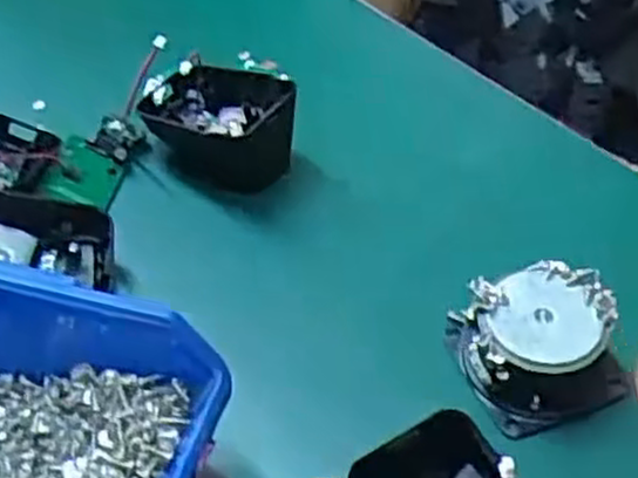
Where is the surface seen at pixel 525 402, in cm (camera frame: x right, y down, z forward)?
(7.2, 5.7, 31.7)

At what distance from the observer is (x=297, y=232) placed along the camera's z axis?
0.40 m

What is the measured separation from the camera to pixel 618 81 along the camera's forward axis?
0.77 metres

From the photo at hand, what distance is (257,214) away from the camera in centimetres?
39.4

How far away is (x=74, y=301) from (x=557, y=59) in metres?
0.62

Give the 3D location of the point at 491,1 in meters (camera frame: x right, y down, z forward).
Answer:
(0.162, -0.222, 0.856)

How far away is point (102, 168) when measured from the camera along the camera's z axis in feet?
1.33

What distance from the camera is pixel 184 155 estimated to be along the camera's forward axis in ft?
1.34

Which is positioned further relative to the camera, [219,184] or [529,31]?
[529,31]

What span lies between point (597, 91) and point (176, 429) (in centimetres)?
59.7

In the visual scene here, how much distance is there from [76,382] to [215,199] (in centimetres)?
12.3

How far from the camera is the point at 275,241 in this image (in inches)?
15.57

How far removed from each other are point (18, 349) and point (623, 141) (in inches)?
23.15

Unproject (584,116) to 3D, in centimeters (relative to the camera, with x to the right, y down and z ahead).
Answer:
(22.3, -10.3, 77.2)

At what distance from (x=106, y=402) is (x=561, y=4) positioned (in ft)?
2.15

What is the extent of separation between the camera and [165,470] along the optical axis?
275 millimetres

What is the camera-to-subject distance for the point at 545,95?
0.78 m

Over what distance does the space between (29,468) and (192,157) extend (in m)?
0.16

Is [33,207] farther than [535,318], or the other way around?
[33,207]

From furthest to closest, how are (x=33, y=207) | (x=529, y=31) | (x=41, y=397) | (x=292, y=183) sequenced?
(x=529, y=31) → (x=292, y=183) → (x=33, y=207) → (x=41, y=397)

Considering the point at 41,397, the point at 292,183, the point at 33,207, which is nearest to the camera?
the point at 41,397

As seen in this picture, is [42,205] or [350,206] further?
[350,206]

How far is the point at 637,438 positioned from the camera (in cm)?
37.6
